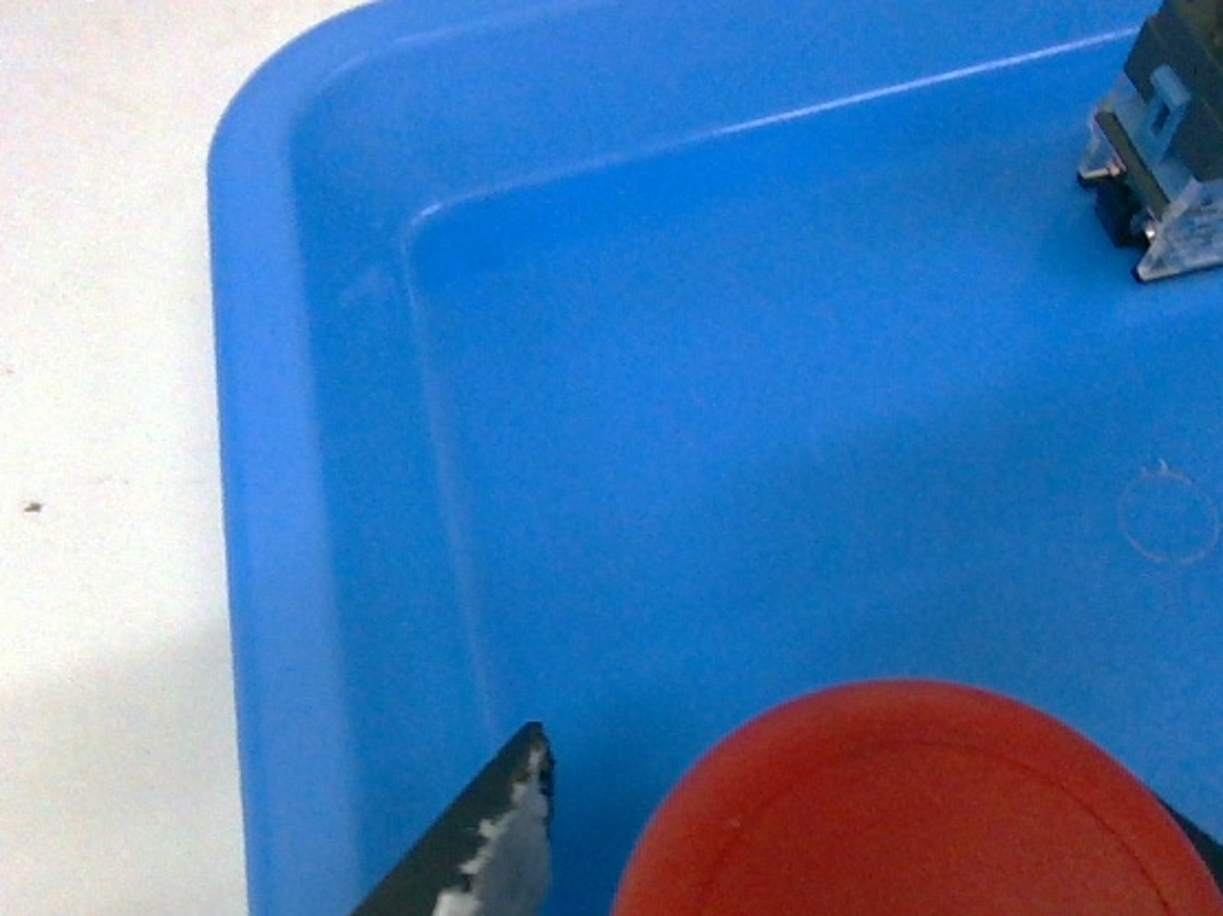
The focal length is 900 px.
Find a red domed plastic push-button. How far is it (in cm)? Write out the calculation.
Pixel: (904, 870)
Endpoints: (628, 870), (1204, 870)
Apparent size = 1204 - 628 = 576 px
Actual size ≈ 3.8 cm
Depth = focal length * actual size / apparent size = 900 * 3.8 / 576 = 5.9 cm
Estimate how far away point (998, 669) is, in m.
0.13
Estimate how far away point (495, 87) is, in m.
0.17
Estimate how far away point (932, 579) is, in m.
0.14
